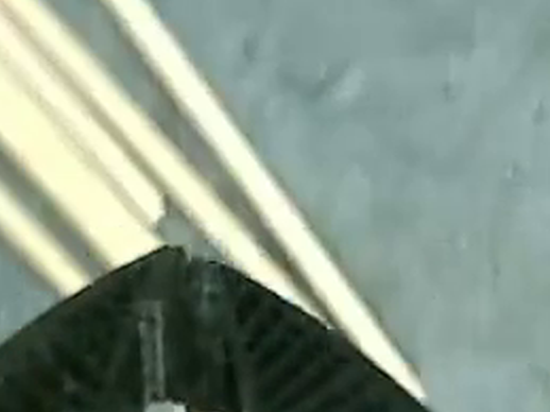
Q: Let me know the depth of the surface at 202,107.
A: about 8.7 inches
Q: What's the camera depth reading for the surface at 202,306?
A: about 4.9 inches
Q: Range to the surface at 149,181?
A: about 9.0 inches
